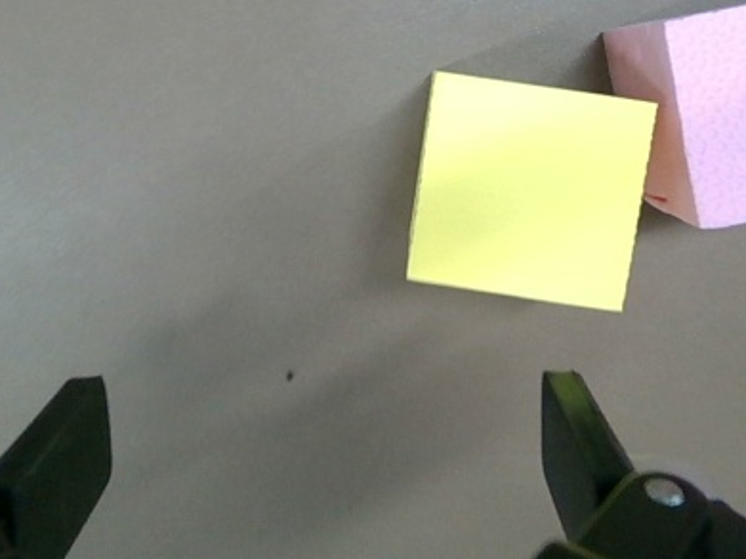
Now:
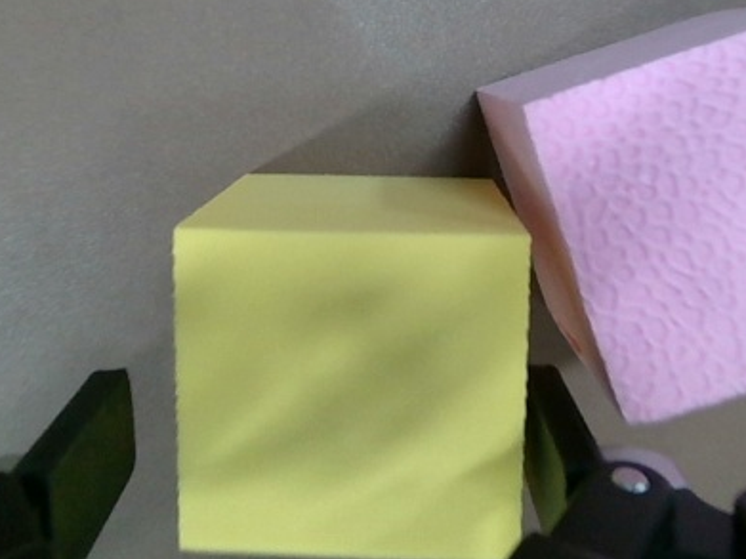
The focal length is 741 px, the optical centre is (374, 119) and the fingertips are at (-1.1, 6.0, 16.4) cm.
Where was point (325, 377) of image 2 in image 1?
[516, 182]
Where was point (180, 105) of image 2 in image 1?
[394, 16]
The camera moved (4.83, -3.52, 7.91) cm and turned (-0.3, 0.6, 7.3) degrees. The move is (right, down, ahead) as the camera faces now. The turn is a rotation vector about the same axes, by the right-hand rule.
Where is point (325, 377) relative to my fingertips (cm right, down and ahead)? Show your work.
In image 1: (516, 182)
Lens distortion: small
Without the rotation = (516, 182) rotated by (0.3, -0.6, -7.3) degrees = (515, 160)
Disparity in y = 160 - 377 = -217 px
Pixels from centre = 160 - 119 = 41 px
Depth = (focal length * move down - pixels from centre * move ahead) / disparity = (741 * (-3.52) - 41 * 7.91) / (-217) = (-2608.32 - 324.31) / (-217) = -2932.63 / (-217) = 13.5 cm
Right of the camera = (x - centre x) * depth / focal length = (325 - 374) * 13.5 / 741 = -0.9 cm
Down from the camera = (y - centre y) * depth / focal length = (377 - 119) * 13.5 / 741 = 4.7 cm
Offset = (right, down, depth) - fingertips = (-0.9, 4.7, 13.5) - (-1.1, 6.0, 16.4) = (0.2, -1.3, -2.9) cm
Would closing now pinch that exact spot? maybe
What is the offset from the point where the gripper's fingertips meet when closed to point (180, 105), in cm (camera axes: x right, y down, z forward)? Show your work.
In image 1: (394, 16)
Lens distortion: small
Without the rotation = (394, 16) rotated by (0.3, -0.6, -7.3) degrees = (373, 11)
Disparity in x = 373 - 180 = 193 px
Pixels from centre = 373 - 374 = -1 px
Depth = (focal length * move right - pixels from centre * move ahead) / disparity = (741 * 4.83 - (-1) * 7.91) / 193 = (3579.03 - (-7.91)) / 193 = 3586.94 / 193 = 18.6 cm
Right of the camera = (x - centre x) * depth / focal length = (180 - 374) * 18.6 / 741 = -4.9 cm
Down from the camera = (y - centre y) * depth / focal length = (105 - 119) * 18.6 / 741 = -0.4 cm
Offset = (right, down, depth) - fingertips = (-4.9, -0.4, 18.6) - (-1.1, 6.0, 16.4) = (-3.8, -6.4, 2.2) cm
Would closing now pinch that exact spot? no
